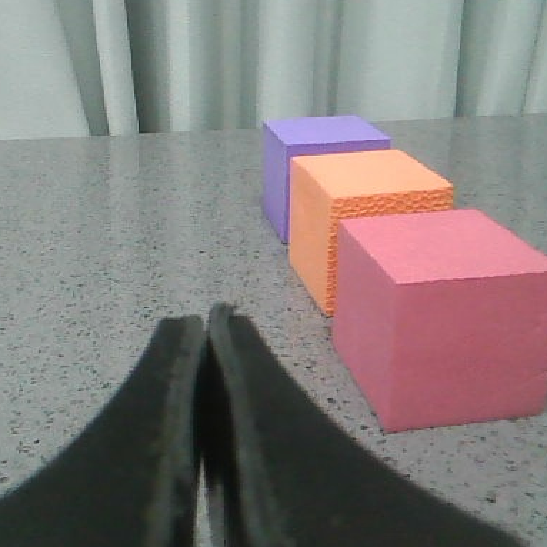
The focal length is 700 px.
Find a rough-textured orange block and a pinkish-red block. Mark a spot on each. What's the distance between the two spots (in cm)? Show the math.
Rough-textured orange block: pixel (377, 182), depth ≈ 32.1 cm
Pinkish-red block: pixel (447, 309), depth ≈ 23.5 cm
Offset in the image plane ≈ 4.5 cm
Depth offset = 32.1 − 23.5 = 8.6 cm
Distance = √(offset in the image plane² + depth offset²) = √(4.5² + 8.6²) = 9.7 cm
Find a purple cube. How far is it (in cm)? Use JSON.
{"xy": [294, 137], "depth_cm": 40.1}
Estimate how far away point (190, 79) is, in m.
0.646
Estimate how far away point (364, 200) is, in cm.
30.7
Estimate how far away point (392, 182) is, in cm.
32.1
